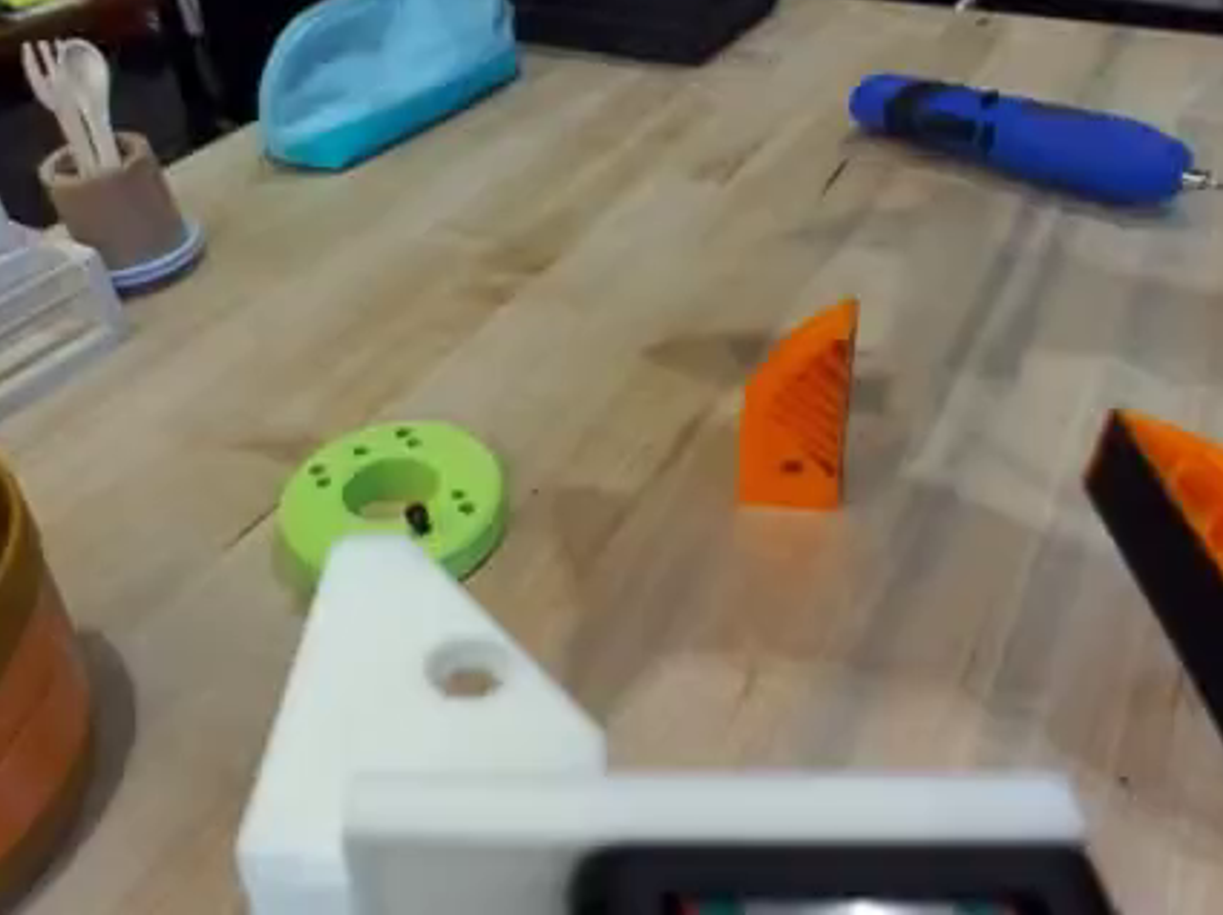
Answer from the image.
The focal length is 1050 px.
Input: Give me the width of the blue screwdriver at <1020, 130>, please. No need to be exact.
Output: 4 cm.
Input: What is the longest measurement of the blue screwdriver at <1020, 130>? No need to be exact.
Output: 21 cm.
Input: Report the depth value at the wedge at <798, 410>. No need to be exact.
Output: 39 cm.
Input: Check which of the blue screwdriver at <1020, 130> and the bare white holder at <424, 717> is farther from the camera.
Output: The blue screwdriver.
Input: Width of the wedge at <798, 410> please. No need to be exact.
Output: 4 cm.
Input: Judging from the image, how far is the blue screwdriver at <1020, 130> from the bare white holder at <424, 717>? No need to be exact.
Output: 59 cm.
